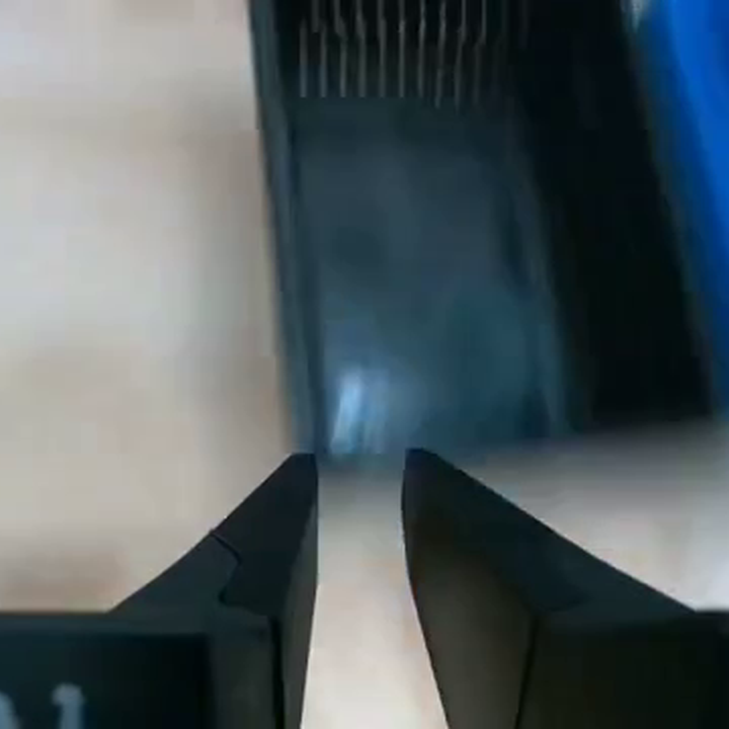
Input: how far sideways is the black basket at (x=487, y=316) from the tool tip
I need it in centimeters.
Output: Probably 5.5 cm to the right.
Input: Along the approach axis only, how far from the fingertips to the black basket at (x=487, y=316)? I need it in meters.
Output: About 0.123 m, forward only.
